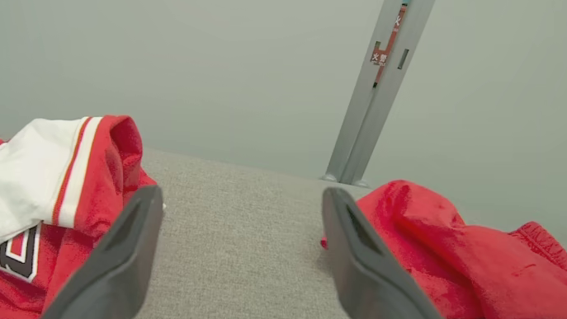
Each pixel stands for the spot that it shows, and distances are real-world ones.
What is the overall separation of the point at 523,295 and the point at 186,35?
60.1 centimetres

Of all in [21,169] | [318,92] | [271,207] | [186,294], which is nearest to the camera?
[21,169]

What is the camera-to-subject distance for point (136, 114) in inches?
28.91

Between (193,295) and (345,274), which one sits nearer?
(345,274)

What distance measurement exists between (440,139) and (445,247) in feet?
1.763

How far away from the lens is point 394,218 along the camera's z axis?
35.2cm

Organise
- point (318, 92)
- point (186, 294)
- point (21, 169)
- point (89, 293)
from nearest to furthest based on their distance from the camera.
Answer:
point (89, 293) → point (21, 169) → point (186, 294) → point (318, 92)

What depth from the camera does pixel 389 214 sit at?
35.6 centimetres

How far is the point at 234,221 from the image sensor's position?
13.87 inches

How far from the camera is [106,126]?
244mm

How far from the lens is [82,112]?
721 millimetres

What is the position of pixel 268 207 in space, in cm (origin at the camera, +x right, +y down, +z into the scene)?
(-1.4, 4.7, 39.0)

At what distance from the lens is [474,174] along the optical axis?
33.37 inches

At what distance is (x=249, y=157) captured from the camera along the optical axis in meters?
0.790

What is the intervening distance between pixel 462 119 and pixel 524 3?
8.17 inches

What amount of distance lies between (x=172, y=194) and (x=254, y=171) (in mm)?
123

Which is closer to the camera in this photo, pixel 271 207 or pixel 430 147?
pixel 271 207

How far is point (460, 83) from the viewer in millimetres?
766

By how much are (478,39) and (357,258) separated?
75.6cm

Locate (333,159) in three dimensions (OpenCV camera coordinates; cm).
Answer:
(9.5, 0.1, 81.0)

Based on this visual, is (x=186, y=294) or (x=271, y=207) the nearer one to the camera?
(x=186, y=294)

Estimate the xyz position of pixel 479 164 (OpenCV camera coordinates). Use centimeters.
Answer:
(37.8, 1.1, 84.0)

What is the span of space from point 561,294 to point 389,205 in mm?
132
